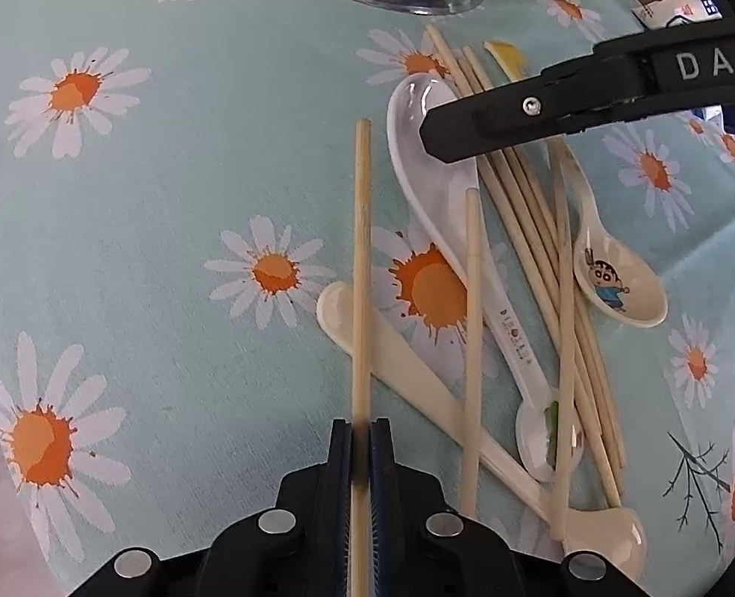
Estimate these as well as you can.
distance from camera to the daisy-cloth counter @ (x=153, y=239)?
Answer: The camera is 13.5 centimeters from the daisy-cloth counter @ (x=153, y=239).
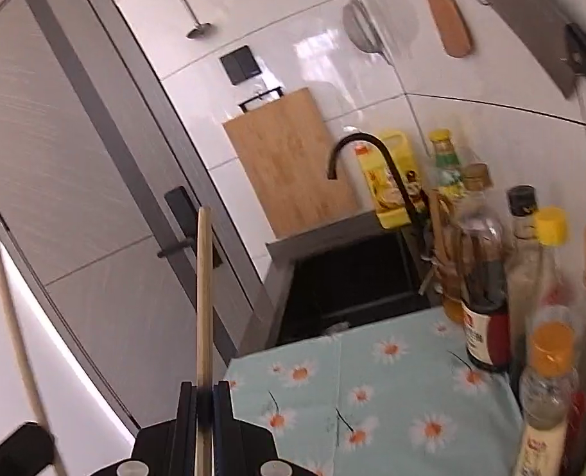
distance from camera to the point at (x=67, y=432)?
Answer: The camera is 132.9 centimeters from the point at (x=67, y=432).
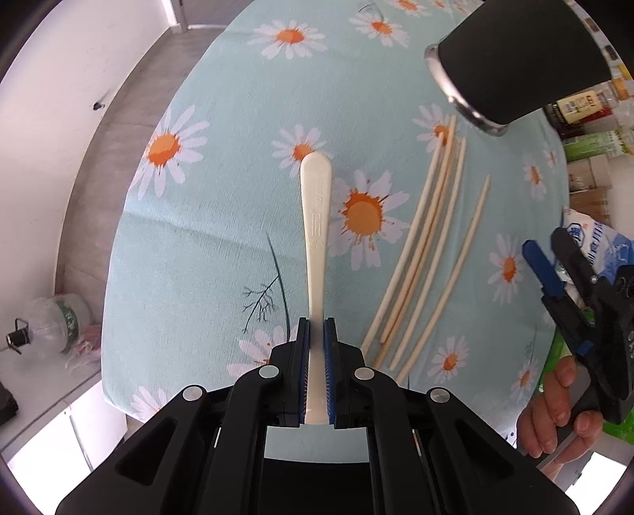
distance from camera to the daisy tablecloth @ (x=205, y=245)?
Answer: The camera is 12.9 centimeters from the daisy tablecloth @ (x=205, y=245).
